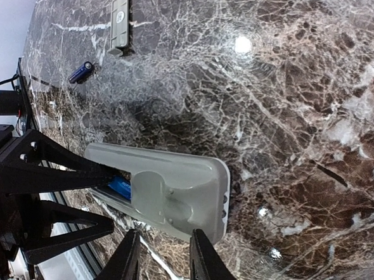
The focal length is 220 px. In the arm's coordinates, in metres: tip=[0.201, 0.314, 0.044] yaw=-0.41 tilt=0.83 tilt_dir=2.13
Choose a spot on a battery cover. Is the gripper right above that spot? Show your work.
Battery cover: at (119, 23)
Going straight down, the gripper lands at: (188, 225)
Gap right in the image ≈ -0.081 m
Gap up in the image ≈ 0.140 m
Image right, in the arm's axes = (cos(yaw), sin(yaw)) = (cos(-0.41), sin(-0.41)) = (0.917, -0.399)
Image up, in the arm's axes = (-sin(yaw), cos(yaw)) = (0.399, 0.917)
Move = gap right × image right + gap up × image up = -0.081 × (0.917, -0.399) + 0.140 × (0.399, 0.917) = (-0.018, 0.161) m
Goal = tip + move = (0.201, 0.314) + (-0.018, 0.161) = (0.183, 0.475) m
Length of the move = √((-0.018)² + 0.161²) = 0.162 m
Lined up (within 0.02 m)? 0.162 ≥ 0.02, so no
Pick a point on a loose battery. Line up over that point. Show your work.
Loose battery: at (81, 72)
Going straight down, the gripper lands at: (188, 225)
Gap right in the image ≈ -0.138 m
Gap up in the image ≈ 0.108 m
Image right, in the arm's axes = (cos(yaw), sin(yaw)) = (cos(-0.41), sin(-0.41)) = (0.917, -0.399)
Image up, in the arm's axes = (-sin(yaw), cos(yaw)) = (0.399, 0.917)
Move = gap right × image right + gap up × image up = -0.138 × (0.917, -0.399) + 0.108 × (0.399, 0.917) = (-0.083, 0.154) m
Goal = tip + move = (0.201, 0.314) + (-0.083, 0.154) = (0.118, 0.468) m
Length of the move = √((-0.083)² + 0.154²) = 0.175 m
Lined up already (within 0.02 m)? 0.175 ≥ 0.02, so no
